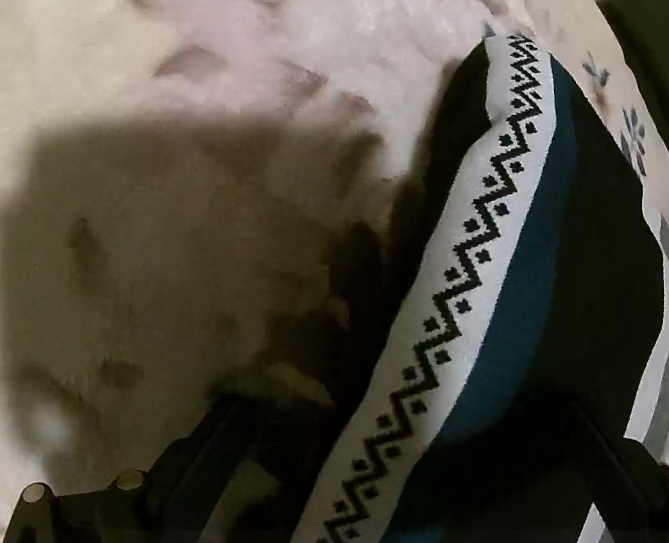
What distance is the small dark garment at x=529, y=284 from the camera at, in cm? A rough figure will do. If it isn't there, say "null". 10 centimeters
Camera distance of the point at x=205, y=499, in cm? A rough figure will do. 8 centimeters
